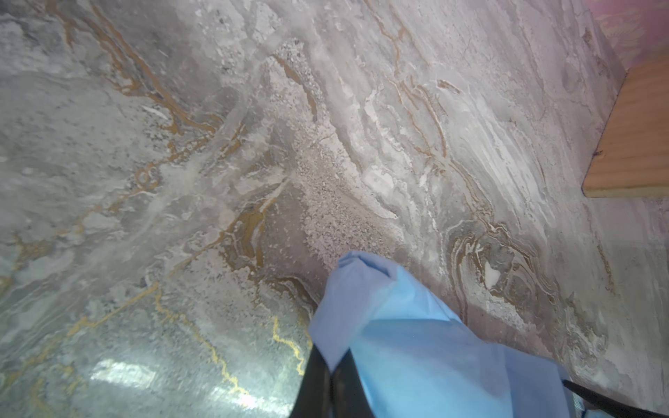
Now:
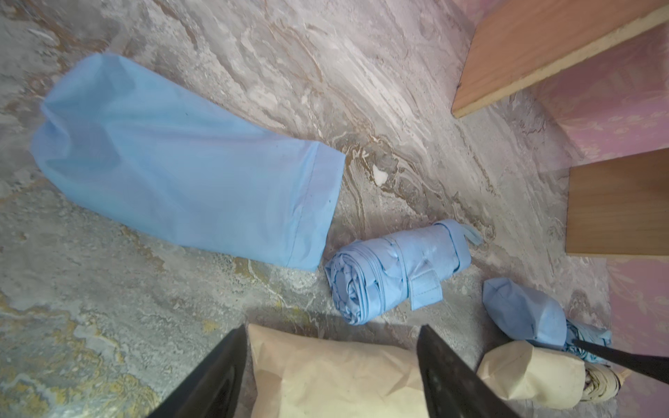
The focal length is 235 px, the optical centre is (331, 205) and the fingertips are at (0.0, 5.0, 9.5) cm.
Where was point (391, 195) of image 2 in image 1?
[500, 299]
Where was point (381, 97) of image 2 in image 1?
[507, 172]
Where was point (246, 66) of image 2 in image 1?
[366, 140]
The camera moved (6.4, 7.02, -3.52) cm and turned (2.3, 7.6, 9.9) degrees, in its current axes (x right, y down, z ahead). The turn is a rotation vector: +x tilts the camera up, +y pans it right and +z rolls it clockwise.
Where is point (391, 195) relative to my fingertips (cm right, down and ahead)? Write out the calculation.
In image 1: (500, 299)
Lens distortion: small
Corrected for the turn = (500, 299) rotated by (-2.3, -7.6, -9.9) degrees = (472, 276)
Shift in x = 472 - 391 = 81 px
Pixels from centre = 472 - 331 = 141 px
Depth = (focal length * move right - pixels from centre * move ahead) / shift = (235 * 6.4 - 141 * (-3.52)) / 81 = (1504 - (-496.32)) / 81 = 2000.32 / 81 = 24.7 cm
Right of the camera = (x - centre x) * depth / focal length = (391 - 331) * 24.7 / 235 = 6.3 cm
Down from the camera = (y - centre y) * depth / focal length = (195 - 205) * 24.7 / 235 = -1.1 cm
From the fingertips = (right, down, depth) - fingertips = (6.3, -1.1, 24.7) - (0.0, 5.0, 9.5) = (6.3, -6.1, 15.2) cm
Between the fingers? no
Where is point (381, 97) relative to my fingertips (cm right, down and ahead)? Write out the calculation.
In image 1: (507, 172)
Lens distortion: small
Corrected for the turn = (507, 172) rotated by (-2.3, -7.6, -9.9) degrees = (455, 159)
Shift in x = 455 - 381 = 74 px
Pixels from centre = 455 - 331 = 124 px
Depth = (focal length * move right - pixels from centre * move ahead) / shift = (235 * 6.4 - 124 * (-3.52)) / 74 = (1504 - (-436.48)) / 74 = 1940.48 / 74 = 26.2 cm
Right of the camera ~ 5.5 cm
Down from the camera ~ -11.3 cm
From the fingertips = (right, down, depth) - fingertips = (5.5, -11.3, 26.2) - (0.0, 5.0, 9.5) = (5.5, -16.3, 16.7) cm
Between the fingers? no
